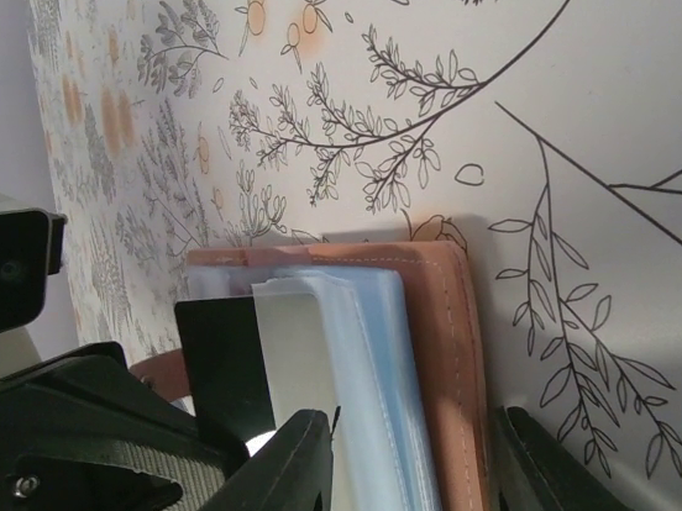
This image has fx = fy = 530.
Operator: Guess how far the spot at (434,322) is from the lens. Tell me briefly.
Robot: The camera is 9.9 centimetres from the spot at (434,322).
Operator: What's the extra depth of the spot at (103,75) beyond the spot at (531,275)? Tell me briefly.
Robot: Just about 24.3 centimetres.
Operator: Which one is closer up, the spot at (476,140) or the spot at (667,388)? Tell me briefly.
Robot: The spot at (667,388) is in front.
